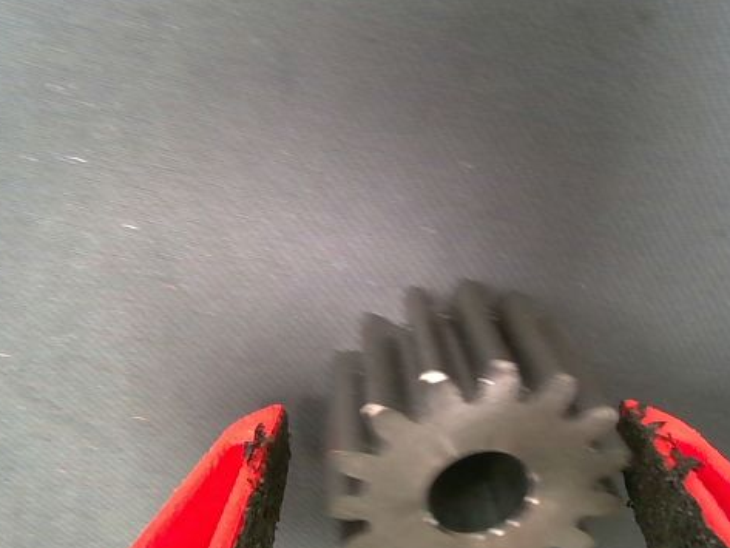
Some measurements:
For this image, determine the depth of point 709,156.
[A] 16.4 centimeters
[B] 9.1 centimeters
[B]
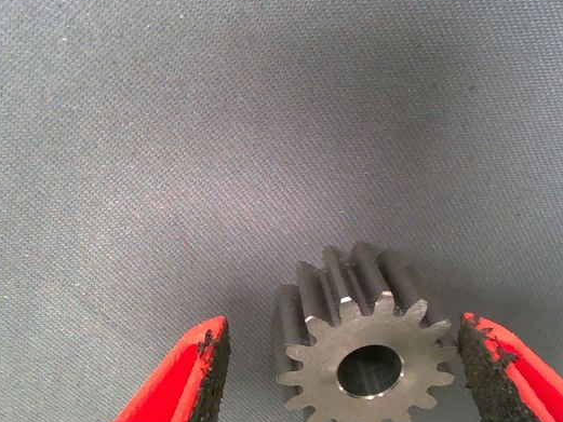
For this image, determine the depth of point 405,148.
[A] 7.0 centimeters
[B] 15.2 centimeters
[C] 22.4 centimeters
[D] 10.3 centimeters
[D]
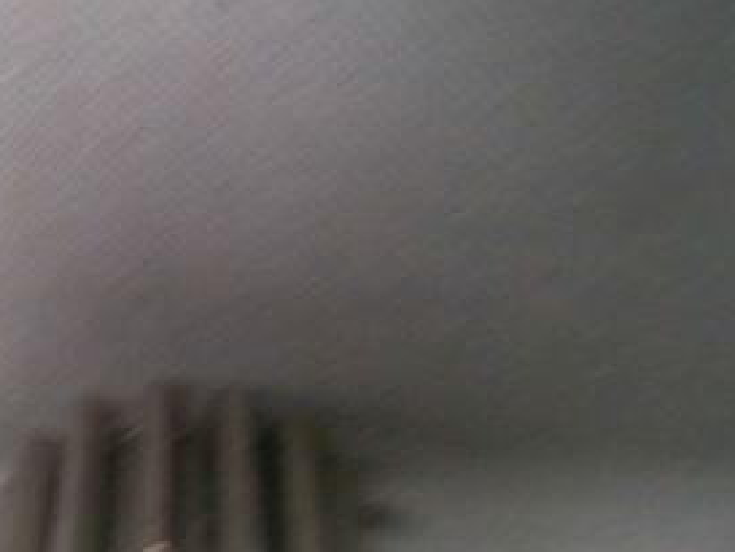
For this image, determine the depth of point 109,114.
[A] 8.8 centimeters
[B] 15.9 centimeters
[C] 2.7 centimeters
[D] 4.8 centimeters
[A]
